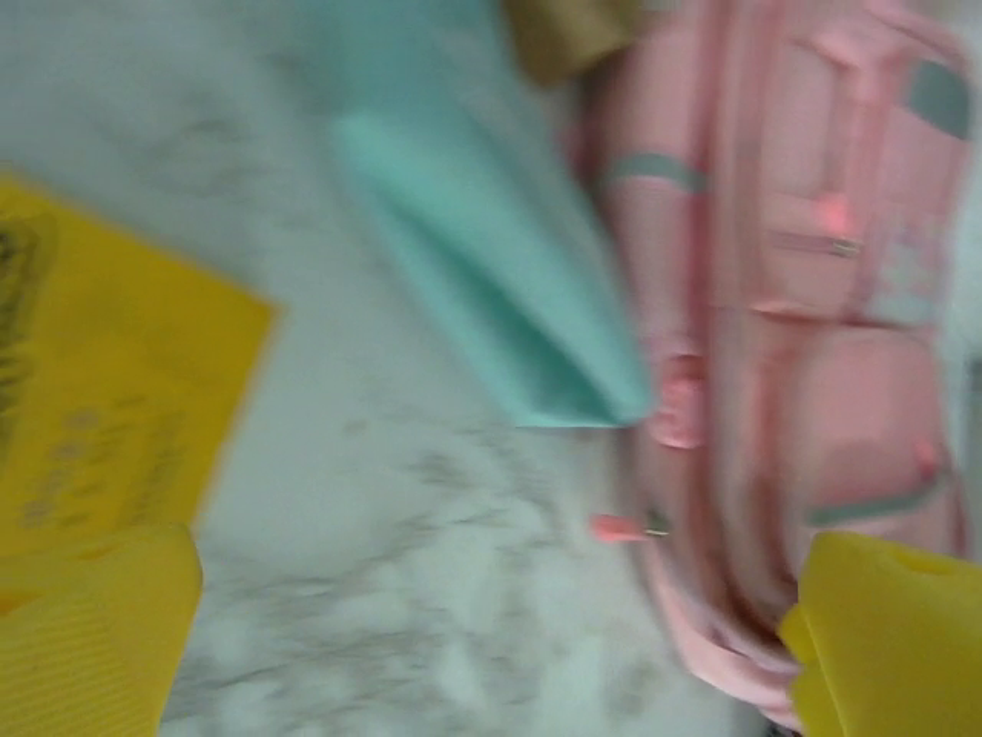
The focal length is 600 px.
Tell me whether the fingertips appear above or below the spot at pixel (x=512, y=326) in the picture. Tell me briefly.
In the picture, the fingertips are below the spot at pixel (x=512, y=326).
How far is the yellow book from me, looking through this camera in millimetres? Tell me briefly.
Depth: 172 millimetres.
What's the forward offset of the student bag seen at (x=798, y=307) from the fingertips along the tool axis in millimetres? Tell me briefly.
Something like 217 millimetres.
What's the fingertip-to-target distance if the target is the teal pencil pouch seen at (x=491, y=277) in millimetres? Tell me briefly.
About 143 millimetres.
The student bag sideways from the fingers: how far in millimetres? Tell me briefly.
That's 155 millimetres to the right.
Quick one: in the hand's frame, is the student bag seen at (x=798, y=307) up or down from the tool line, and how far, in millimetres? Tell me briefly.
Move the gripper 53 millimetres down.
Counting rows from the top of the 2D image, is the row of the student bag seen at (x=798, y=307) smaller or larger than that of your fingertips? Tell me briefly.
The row number is smaller for the student bag seen at (x=798, y=307).
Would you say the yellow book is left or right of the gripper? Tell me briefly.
My answer: left.
